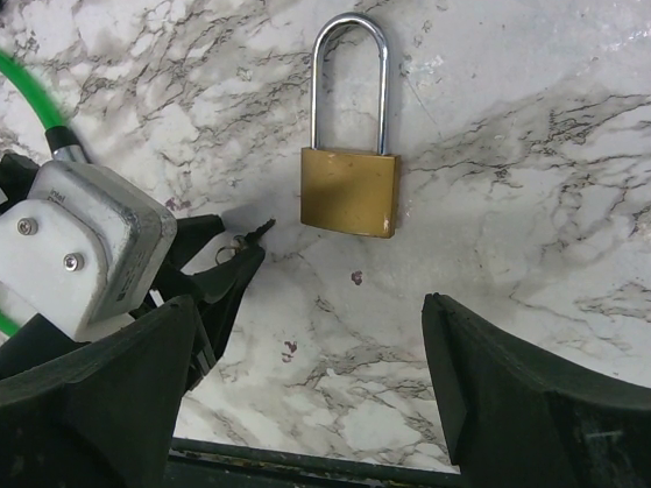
What's the distance from my viewpoint to the spot at column 638, row 29?
A: 0.404 metres
B: 0.187 metres
B: 0.187 metres
How far does the camera sit from the spot at column 335, row 7?
A: 0.469 metres
B: 0.241 metres
C: 1.770 metres
D: 0.911 metres
B: 0.241 metres
What distance is the spot at column 318, row 169 from the camera at?
A: 0.256 metres
B: 0.117 metres
A: 0.256 metres
Estimate the distance that separates the spot at column 642, row 310 and the spot at column 335, row 7.
A: 0.217 metres
B: 0.447 metres
C: 1.895 metres
D: 0.920 metres
A: 0.217 metres
